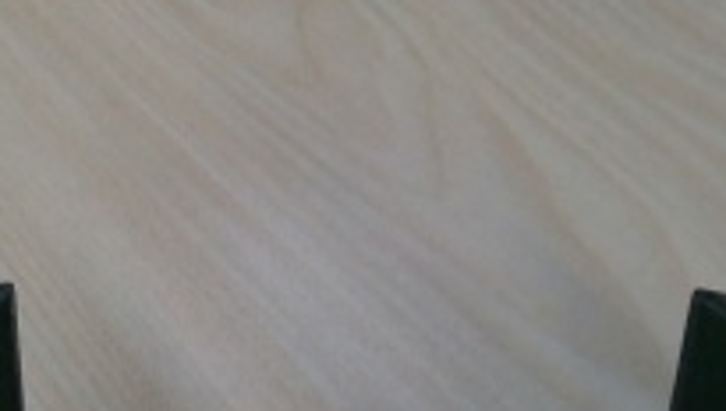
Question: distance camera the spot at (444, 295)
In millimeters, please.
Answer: 153 mm.

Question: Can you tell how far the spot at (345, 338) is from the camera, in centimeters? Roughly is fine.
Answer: 14 cm.

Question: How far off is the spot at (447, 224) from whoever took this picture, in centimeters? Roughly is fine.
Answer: 16 cm.

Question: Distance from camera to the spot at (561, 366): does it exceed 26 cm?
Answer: No.

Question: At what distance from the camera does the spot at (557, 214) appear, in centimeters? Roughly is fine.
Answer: 17 cm.

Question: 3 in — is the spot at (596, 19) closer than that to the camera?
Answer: No.

